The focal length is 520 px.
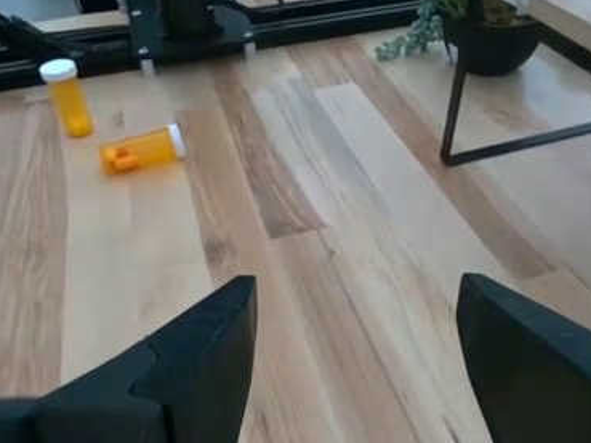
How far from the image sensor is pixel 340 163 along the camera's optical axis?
0.410 metres

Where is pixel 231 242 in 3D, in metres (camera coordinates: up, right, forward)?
(-0.014, -0.043, 0.350)

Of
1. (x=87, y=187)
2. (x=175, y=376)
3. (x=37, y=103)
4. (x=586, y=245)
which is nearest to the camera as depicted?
(x=175, y=376)

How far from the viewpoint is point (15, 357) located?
291 millimetres

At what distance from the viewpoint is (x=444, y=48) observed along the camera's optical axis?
55.6 centimetres

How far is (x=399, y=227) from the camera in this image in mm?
353

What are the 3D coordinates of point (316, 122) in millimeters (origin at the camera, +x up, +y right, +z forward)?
(88, 19, 457)

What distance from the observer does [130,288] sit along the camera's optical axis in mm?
324

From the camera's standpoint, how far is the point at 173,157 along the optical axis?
0.418 m

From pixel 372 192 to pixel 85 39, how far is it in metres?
0.378

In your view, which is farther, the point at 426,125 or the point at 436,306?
the point at 426,125

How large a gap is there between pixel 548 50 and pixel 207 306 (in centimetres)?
57.3

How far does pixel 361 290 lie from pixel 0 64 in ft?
1.480

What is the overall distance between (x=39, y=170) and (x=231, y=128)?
0.160 meters

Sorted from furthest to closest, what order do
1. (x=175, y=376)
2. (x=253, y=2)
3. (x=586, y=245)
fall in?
(x=253, y=2) > (x=586, y=245) > (x=175, y=376)

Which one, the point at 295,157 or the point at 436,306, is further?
the point at 295,157

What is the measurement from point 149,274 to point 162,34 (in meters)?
0.319

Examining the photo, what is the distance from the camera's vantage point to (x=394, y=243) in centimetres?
34.3

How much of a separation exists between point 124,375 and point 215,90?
46.8cm

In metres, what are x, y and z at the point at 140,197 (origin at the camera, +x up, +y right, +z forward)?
(0.018, -0.116, 0.390)

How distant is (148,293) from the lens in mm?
321

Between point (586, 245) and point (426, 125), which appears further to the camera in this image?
point (426, 125)

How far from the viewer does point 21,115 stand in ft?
1.597
